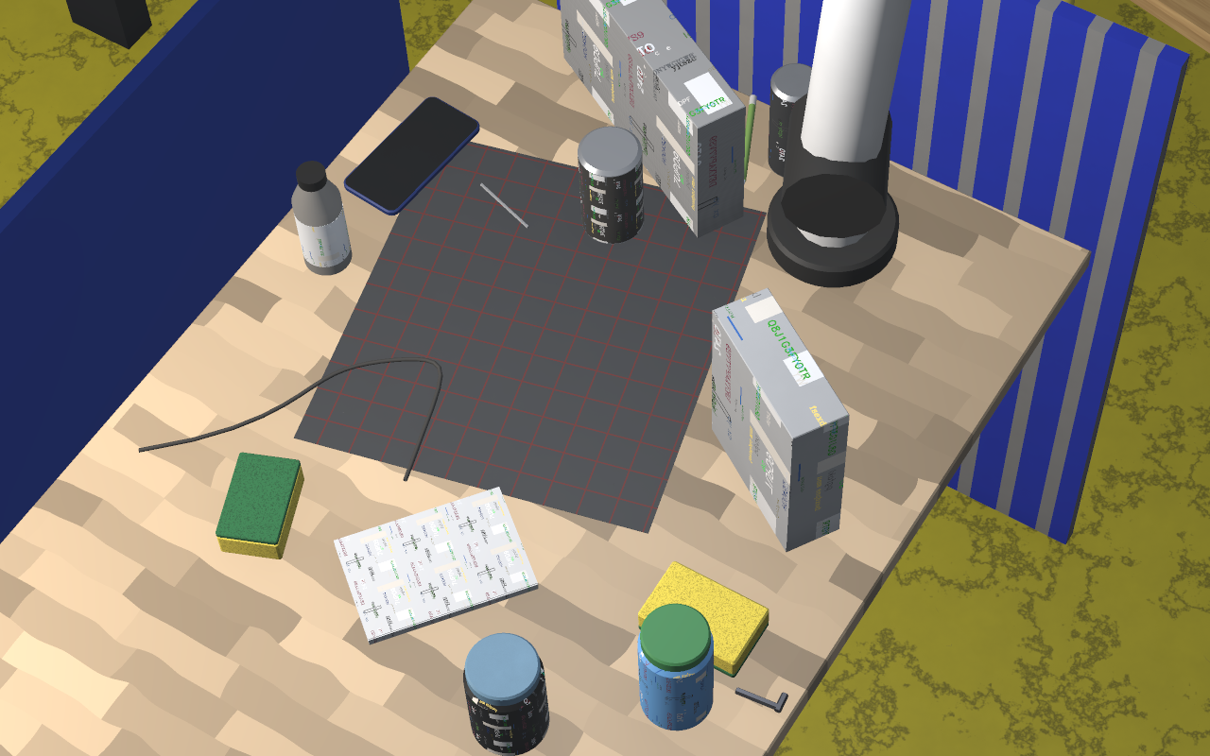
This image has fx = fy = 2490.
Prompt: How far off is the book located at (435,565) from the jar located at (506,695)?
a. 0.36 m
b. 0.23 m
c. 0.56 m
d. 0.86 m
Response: b. 0.23 m

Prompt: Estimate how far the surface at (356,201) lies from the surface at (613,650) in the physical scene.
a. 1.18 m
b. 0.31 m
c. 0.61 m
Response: c. 0.61 m

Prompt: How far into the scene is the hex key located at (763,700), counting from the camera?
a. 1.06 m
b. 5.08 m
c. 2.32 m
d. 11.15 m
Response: c. 2.32 m

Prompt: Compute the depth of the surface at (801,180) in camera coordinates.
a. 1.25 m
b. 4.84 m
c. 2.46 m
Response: c. 2.46 m

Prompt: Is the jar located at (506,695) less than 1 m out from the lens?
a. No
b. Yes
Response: a. No

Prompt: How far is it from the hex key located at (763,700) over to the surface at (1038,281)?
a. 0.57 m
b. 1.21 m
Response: a. 0.57 m

